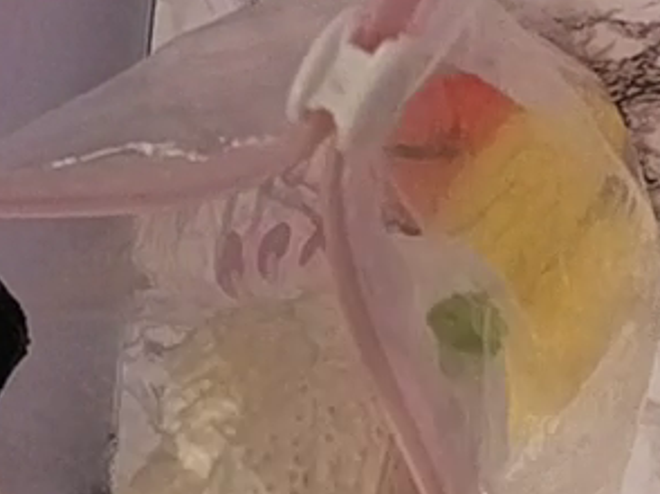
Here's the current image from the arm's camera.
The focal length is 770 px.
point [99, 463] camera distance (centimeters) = 71
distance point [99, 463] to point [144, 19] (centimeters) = 42
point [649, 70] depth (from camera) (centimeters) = 32
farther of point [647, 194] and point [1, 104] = point [1, 104]
